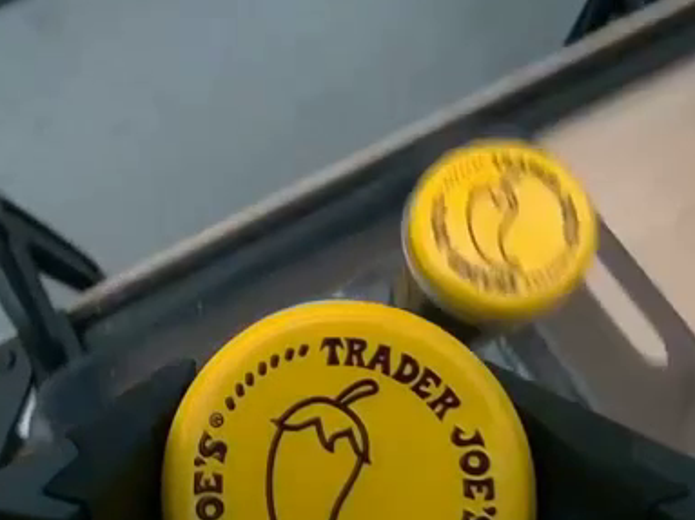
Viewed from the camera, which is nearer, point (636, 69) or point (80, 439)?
point (80, 439)

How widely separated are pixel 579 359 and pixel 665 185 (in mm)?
93

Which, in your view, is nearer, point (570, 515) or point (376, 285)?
point (570, 515)

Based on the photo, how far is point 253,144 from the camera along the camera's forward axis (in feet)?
3.953

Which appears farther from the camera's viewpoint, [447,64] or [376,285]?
[447,64]

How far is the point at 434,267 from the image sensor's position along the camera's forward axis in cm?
15.8

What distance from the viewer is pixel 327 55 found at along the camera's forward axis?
4.126 feet

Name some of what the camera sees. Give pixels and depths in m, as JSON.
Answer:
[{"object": "yellow-lidded jar", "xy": [349, 464], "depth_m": 0.073}]

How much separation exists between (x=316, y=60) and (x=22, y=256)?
1.096 m

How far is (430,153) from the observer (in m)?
0.267

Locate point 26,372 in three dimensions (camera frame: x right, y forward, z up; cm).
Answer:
(-13.6, 23.2, -4.8)

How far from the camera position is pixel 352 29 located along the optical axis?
127.3 centimetres

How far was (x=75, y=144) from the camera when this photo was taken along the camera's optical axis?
3.985 ft

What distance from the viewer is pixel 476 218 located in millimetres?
160

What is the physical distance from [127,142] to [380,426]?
1262 millimetres

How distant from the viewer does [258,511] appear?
7.1cm

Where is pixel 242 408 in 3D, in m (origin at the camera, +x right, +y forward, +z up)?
(-0.014, 0.074, -0.019)

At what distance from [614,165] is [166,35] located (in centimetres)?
121.5
